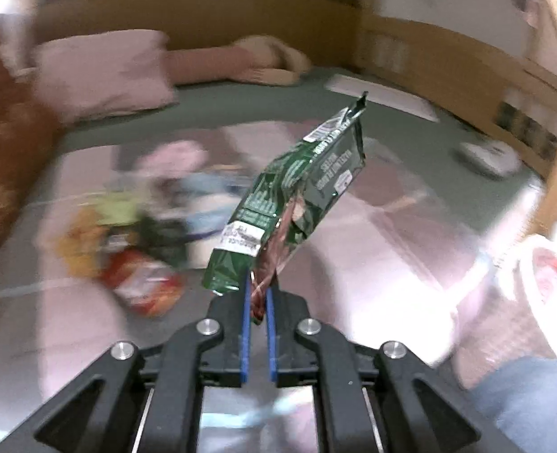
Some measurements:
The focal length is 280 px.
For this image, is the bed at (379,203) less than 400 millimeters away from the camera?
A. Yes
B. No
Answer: B
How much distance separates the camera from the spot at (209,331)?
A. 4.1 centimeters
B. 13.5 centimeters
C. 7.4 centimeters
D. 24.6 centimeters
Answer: C
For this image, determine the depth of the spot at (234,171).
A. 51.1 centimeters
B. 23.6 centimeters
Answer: A
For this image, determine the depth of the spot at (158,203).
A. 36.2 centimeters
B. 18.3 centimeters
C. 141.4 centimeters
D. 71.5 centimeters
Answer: A
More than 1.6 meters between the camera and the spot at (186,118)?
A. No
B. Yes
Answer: A
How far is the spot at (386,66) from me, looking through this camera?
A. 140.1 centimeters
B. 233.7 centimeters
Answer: A
